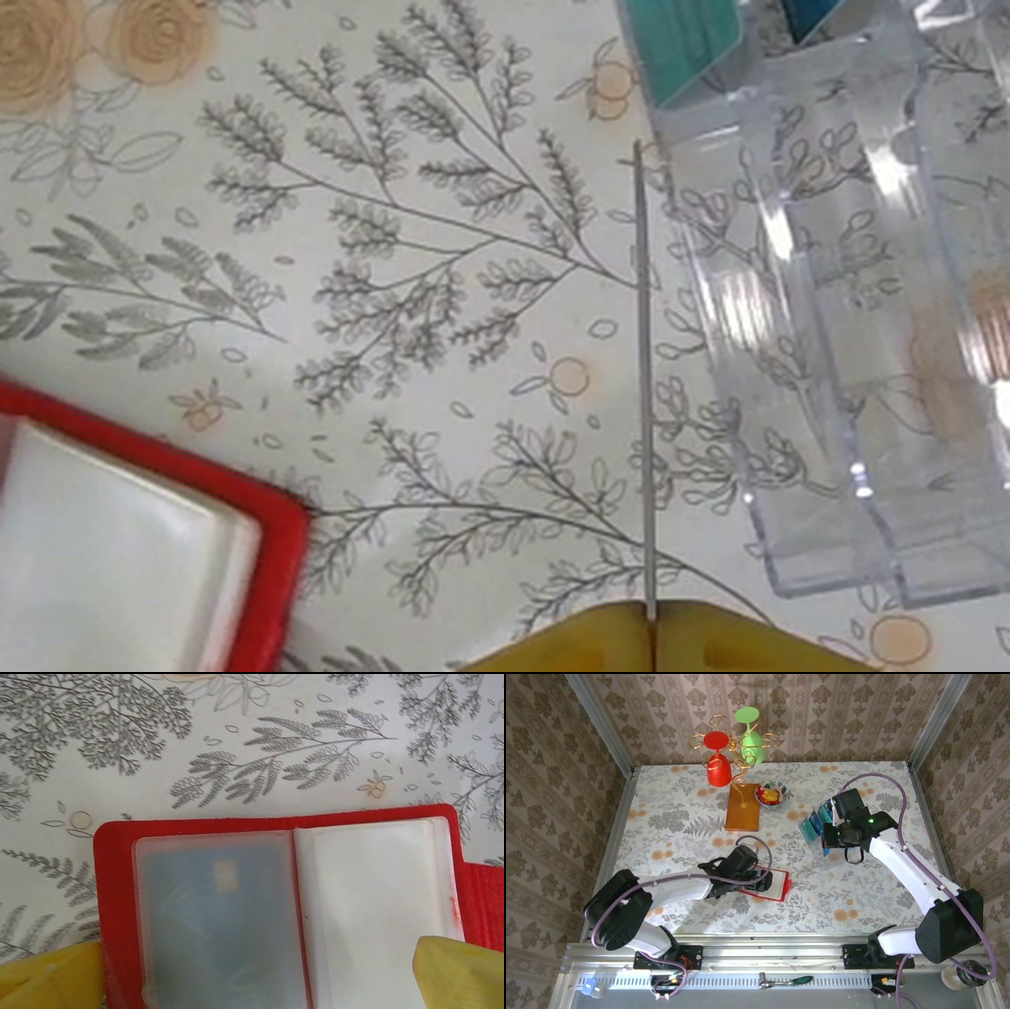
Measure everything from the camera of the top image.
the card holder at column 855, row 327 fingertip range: 15.7 cm
